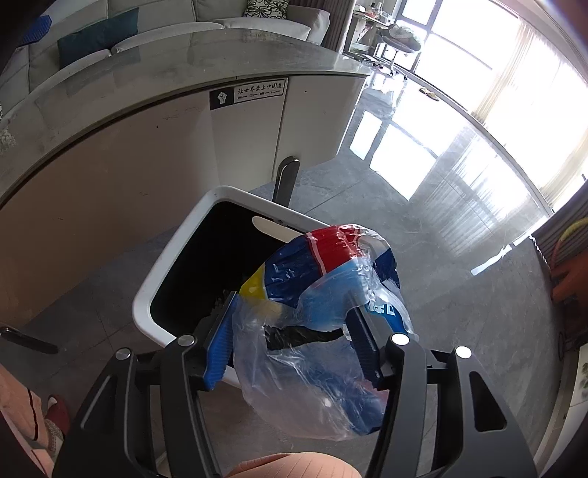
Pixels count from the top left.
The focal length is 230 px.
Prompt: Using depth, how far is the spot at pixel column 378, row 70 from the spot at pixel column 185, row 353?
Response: 332.1 centimetres

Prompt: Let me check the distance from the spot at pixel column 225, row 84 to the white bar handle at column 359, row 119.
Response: I can't spot any white bar handle.

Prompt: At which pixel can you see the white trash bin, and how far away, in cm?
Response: column 154, row 294, 19.5 centimetres

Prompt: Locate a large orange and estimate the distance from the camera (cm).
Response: I can't find the large orange in this picture.

